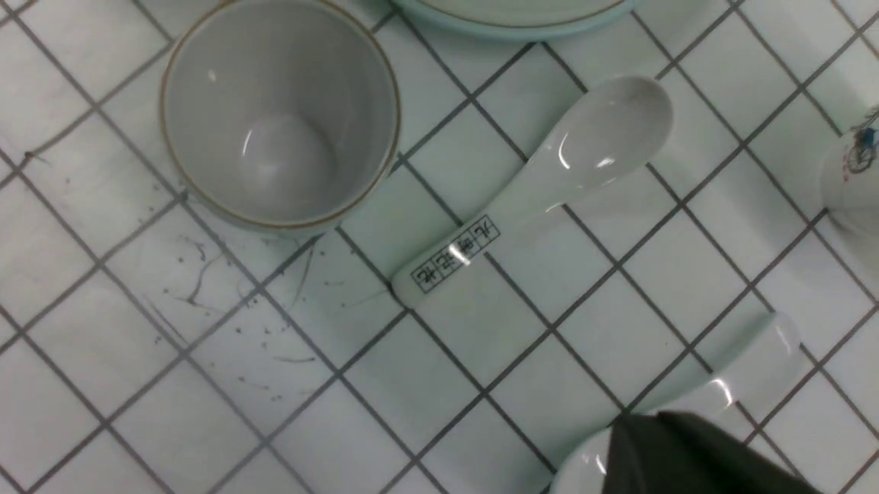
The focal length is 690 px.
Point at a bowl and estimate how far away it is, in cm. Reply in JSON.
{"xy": [280, 101], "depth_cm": 27.5}
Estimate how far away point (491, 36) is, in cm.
28.8
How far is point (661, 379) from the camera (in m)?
0.309
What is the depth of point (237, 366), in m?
0.284
